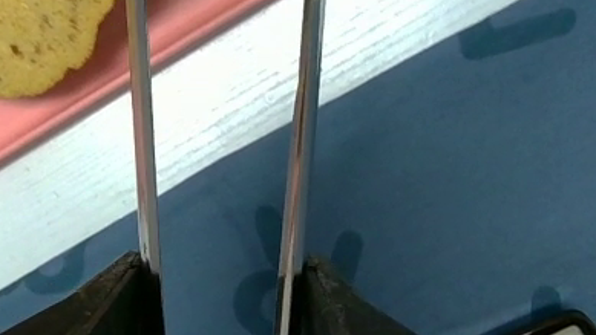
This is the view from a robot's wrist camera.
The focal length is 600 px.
Query: One statement says the placemat seen at (549,162) is right of the image centre; another says it is left. Which should be accepted, the second or the first?
Result: The first
Query: If the camera panned right, would the placemat seen at (549,162)'s distance from the centre of the view grow?
Result: No
